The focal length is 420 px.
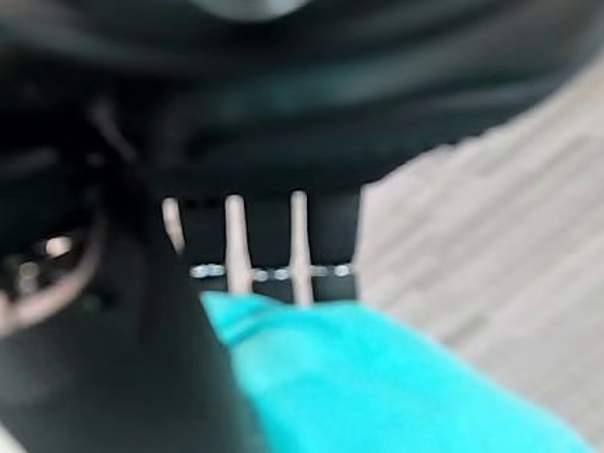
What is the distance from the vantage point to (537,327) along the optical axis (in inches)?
30.31

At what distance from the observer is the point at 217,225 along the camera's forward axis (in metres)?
0.117

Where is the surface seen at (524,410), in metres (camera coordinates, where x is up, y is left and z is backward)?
(-0.048, -0.057, -0.114)

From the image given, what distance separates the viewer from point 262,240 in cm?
12.1

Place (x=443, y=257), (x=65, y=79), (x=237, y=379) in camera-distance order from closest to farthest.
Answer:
(x=65, y=79)
(x=237, y=379)
(x=443, y=257)

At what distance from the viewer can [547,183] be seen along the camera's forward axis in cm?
100.7

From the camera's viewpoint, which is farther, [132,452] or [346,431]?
[346,431]

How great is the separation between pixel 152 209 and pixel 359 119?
3.2 cm

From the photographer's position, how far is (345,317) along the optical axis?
0.116 m

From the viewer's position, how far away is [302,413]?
0.320 ft

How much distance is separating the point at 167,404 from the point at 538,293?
2.907 ft

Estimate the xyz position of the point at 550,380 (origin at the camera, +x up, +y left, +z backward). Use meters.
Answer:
(-0.243, -0.386, -0.693)

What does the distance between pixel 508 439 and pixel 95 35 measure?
0.118 meters

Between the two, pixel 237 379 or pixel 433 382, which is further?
pixel 433 382

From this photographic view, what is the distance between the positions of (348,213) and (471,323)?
81.3 cm

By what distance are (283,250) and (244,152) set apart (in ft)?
0.215

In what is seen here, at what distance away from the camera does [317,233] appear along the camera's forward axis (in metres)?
0.122

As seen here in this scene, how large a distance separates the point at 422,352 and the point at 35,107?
4.02 inches

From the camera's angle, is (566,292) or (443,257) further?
(443,257)

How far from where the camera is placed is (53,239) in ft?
0.183

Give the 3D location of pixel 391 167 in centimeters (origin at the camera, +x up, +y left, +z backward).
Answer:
(1.0, -1.5, -7.5)

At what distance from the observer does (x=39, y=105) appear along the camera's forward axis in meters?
0.050

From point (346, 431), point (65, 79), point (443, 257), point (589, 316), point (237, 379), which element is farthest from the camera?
point (443, 257)
